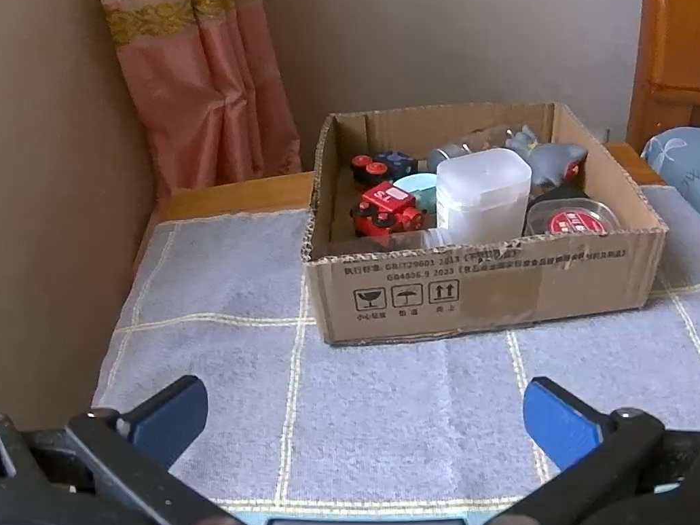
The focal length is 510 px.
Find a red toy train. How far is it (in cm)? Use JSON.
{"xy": [387, 208], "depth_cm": 40.4}
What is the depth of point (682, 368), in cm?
30.7
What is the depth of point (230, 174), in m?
0.773
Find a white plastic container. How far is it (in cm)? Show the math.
Position in the image: (482, 193)
Endpoints: (436, 196), (529, 196)
Span in pixels = 529 - 436 = 93 px
True span ≈ 6.7 cm
Distance = focal length * true span / span in pixels = 510 * 6.7 / 93 = 36.7 cm
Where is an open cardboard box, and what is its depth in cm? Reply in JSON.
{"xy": [481, 292], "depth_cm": 33.0}
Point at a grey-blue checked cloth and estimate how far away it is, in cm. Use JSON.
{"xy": [372, 390], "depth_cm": 32.8}
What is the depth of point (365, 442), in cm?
29.8
